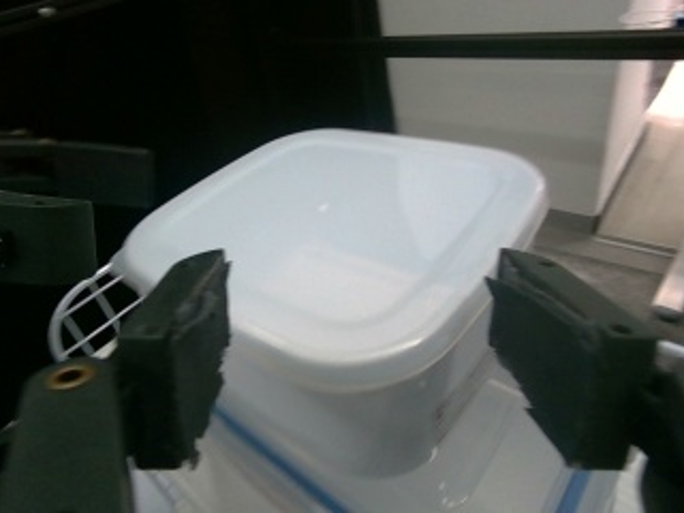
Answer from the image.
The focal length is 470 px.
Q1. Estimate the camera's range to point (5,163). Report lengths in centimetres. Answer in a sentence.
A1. From the viewpoint of this photo, point (5,163) is 17.4 cm away.

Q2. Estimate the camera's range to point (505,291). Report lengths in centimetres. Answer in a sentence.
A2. From the viewpoint of this photo, point (505,291) is 12.1 cm away.

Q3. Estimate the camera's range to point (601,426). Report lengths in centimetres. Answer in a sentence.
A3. From the viewpoint of this photo, point (601,426) is 8.5 cm away.

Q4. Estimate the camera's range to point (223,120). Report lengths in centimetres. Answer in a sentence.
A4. From the viewpoint of this photo, point (223,120) is 129.9 cm away.

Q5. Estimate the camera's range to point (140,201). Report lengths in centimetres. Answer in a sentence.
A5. From the viewpoint of this photo, point (140,201) is 19.3 cm away.

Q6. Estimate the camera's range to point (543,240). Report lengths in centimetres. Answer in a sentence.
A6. From the viewpoint of this photo, point (543,240) is 162.1 cm away.

